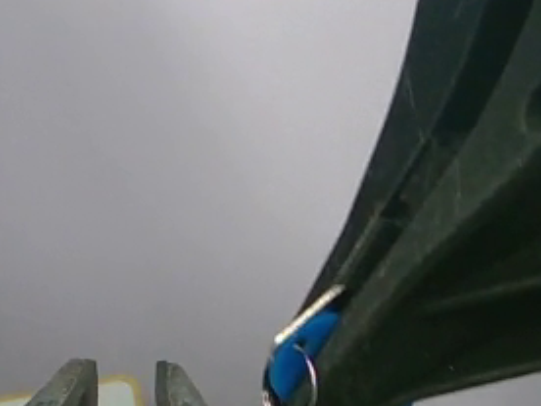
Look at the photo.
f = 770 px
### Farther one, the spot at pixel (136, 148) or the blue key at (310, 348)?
The spot at pixel (136, 148).

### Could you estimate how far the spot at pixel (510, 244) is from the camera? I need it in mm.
Approximately 157 mm.

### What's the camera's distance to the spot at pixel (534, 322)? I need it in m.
Approximately 0.170 m.

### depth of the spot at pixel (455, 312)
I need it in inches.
Approximately 6.3 in.

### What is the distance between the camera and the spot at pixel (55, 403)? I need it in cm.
Approximately 11.1 cm.

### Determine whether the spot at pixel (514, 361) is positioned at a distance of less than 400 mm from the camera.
Yep.

